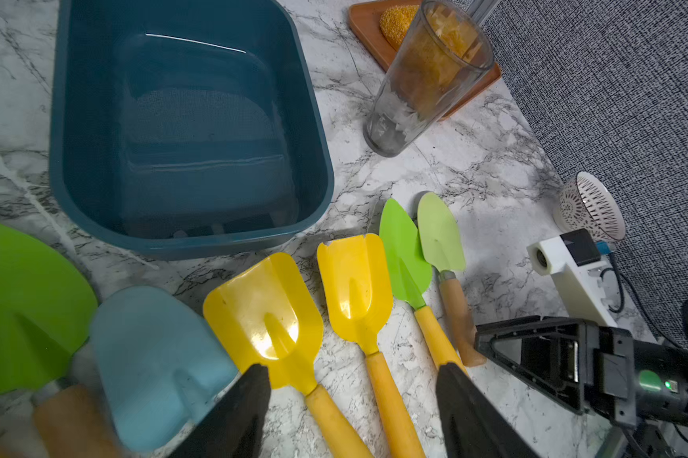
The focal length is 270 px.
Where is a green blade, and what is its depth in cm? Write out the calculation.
Pixel: (439, 231)
Opposite edges: (430, 192), (446, 270)
Span in pixels = √((446 − 430)² + (270 − 192)²) = 80 px
True span ≈ 9.0 cm
Depth = focal length × true span ÷ span in pixels = 270 × 9.0 ÷ 80 = 30.4 cm
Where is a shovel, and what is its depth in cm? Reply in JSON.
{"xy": [352, 260], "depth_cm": 24.1}
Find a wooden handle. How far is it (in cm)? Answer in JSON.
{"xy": [397, 424], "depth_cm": 20.5}
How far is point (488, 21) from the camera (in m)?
0.601
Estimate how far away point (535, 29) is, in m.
0.535
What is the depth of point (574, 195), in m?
0.396
